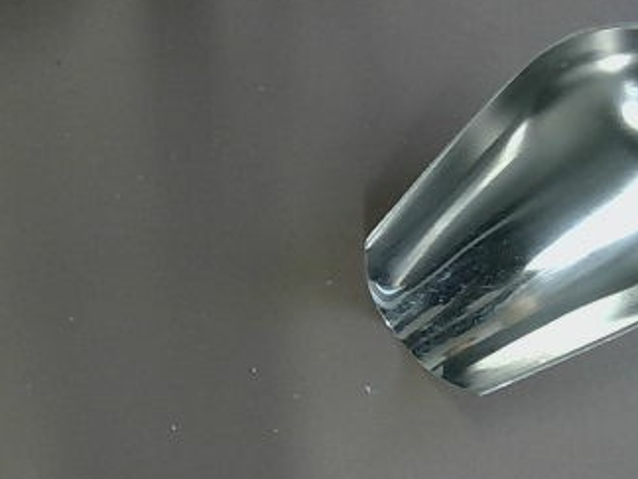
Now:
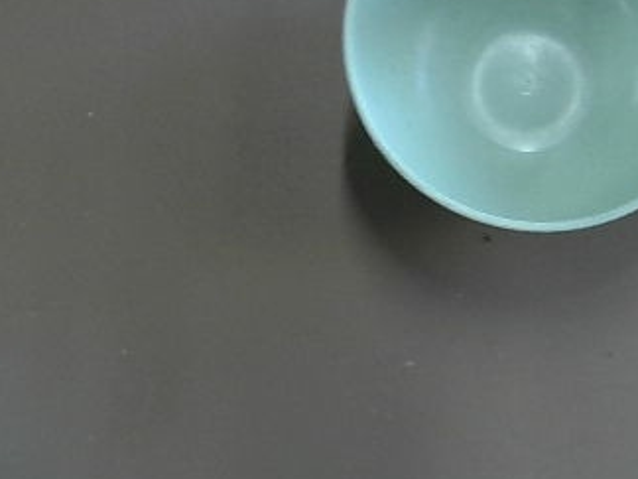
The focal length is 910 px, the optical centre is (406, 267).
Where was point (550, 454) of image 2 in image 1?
[14, 167]
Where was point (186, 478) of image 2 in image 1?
out of view
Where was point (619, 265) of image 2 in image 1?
out of view
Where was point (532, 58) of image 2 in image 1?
out of view
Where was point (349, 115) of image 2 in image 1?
out of view
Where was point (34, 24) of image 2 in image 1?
out of view
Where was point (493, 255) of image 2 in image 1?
out of view
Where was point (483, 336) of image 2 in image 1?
out of view
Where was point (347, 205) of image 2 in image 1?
out of view
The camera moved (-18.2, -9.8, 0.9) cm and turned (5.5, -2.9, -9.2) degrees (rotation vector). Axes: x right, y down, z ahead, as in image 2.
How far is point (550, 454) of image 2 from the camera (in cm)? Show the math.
Same point in image 1: (14, 167)
Lens distortion: small
Corrected for the turn = (14, 167) rotated by (-5.5, 2.9, 9.2) degrees = (84, 200)
Shift in x = 84 − 550 = -466 px
Pixels from centre = 84 − 406 = -322 px
Depth = (focal length × move right − pixels from centre × move ahead) / shift = (910 × (-18.2) − (-322) × 0.9) / (-466) = (-16562 − (-289.8)) / (-466) = -16272.2 / (-466) = 34.9 cm
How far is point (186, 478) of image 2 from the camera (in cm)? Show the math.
Same point in image 1: out of view, so can't triangulate
Depth by eye ≈ 35.8 cm
